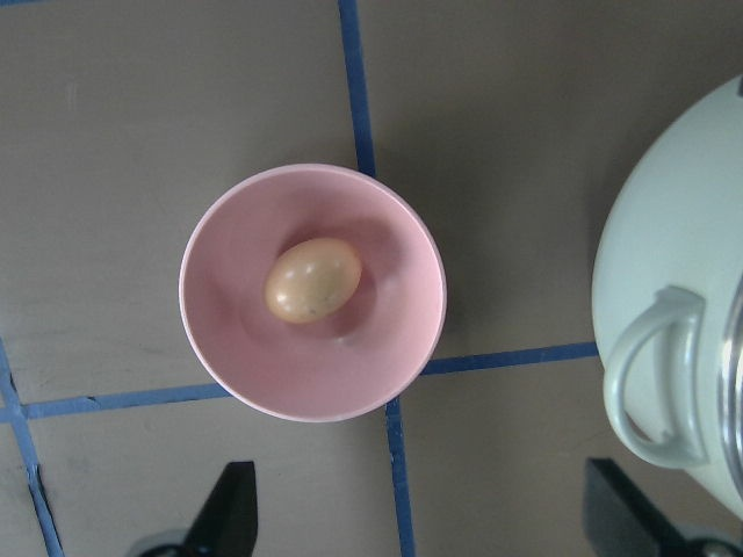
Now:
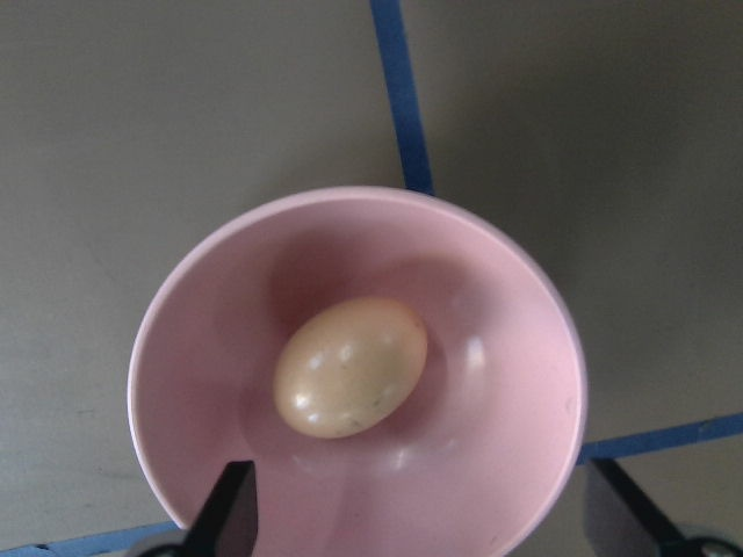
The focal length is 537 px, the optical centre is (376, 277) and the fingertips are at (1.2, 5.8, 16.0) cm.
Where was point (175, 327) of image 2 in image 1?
[210, 240]
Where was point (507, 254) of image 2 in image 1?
[413, 222]
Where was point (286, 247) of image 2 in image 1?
[282, 199]
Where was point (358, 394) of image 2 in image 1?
[315, 294]
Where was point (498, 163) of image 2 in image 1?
[417, 165]
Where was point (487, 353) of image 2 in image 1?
[398, 284]
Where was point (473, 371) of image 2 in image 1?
[390, 295]
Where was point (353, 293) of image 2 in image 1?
[321, 238]
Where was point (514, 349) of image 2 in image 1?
[413, 279]
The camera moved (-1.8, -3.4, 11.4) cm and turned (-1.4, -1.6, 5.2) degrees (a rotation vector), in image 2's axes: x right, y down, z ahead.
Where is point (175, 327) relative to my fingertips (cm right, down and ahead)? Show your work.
Same point in image 1: (210, 240)
Lens distortion: small
Corrected for the turn = (210, 240) rotated by (1.4, 1.6, -5.2) degrees = (223, 242)
Parallax in y = 242 - 327 = -85 px
Pixels from centre = 242 - 277 = -35 px
Depth = (focal length * move down - pixels from centre * move ahead) / parallax = (537 * (-3.4) - (-35) * 11.4) / (-85) = (-1825.8 - (-399)) / (-85) = -1426.8 / (-85) = 16.8 cm
Right of the camera = (x - centre x) * depth / focal length = (175 - 376) * 16.8 / 537 = -6.3 cm
Down from the camera = (y - centre y) * depth / focal length = (327 - 277) * 16.8 / 537 = 1.6 cm
Offset = (right, down, depth) - fingertips = (-6.3, 1.6, 16.8) - (1.2, 5.8, 16.0) = (-7.5, -4.2, 0.8) cm
Between the fingers? no
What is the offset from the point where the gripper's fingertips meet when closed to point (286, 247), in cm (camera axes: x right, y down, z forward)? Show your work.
Same point in image 1: (282, 199)
Lens distortion: small
Corrected for the turn = (282, 199) rotated by (1.4, 1.6, -5.2) degrees = (290, 194)
Parallax in y = 194 - 247 = -53 px
Pixels from centre = 194 - 277 = -83 px
Depth = (focal length * move down - pixels from centre * move ahead) / parallax = (537 * (-3.4) - (-83) * 11.4) / (-53) = (-1825.8 - (-946.2)) / (-53) = -879.6 / (-53) = 16.6 cm
Right of the camera = (x - centre x) * depth / focal length = (286 - 376) * 16.6 / 537 = -2.8 cm
Down from the camera = (y - centre y) * depth / focal length = (247 - 277) * 16.6 / 537 = -0.9 cm
Offset = (right, down, depth) - fingertips = (-2.8, -0.9, 16.6) - (1.2, 5.8, 16.0) = (-4.0, -6.7, 0.6) cm
Between the fingers? no
